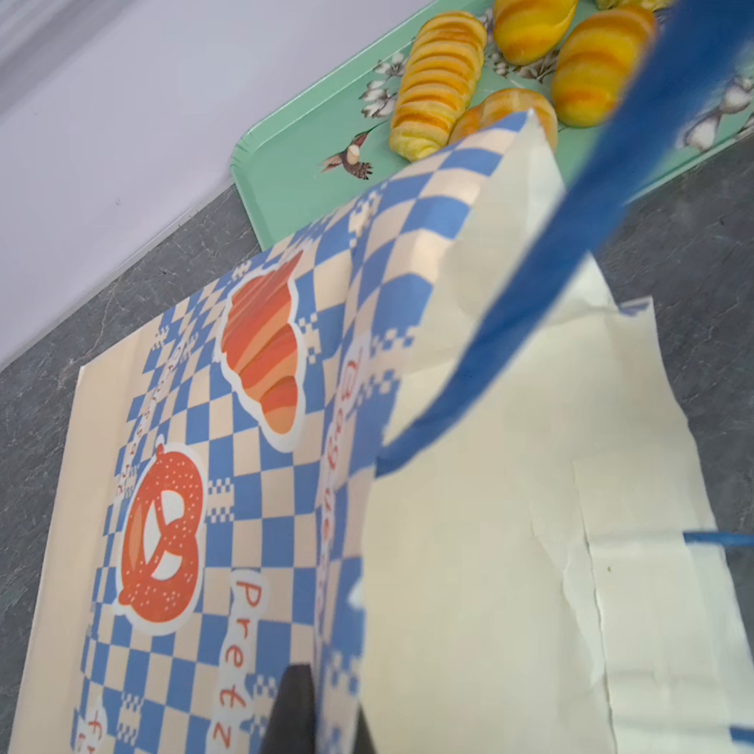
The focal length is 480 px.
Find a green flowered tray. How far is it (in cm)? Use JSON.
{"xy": [295, 167], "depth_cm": 49.6}
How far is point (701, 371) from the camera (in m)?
0.31
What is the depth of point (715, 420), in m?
0.30
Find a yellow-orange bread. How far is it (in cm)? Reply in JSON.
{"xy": [443, 70], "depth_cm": 41.5}
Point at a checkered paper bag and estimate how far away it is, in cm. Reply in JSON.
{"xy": [224, 476], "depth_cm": 15.6}
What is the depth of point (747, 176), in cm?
33.8
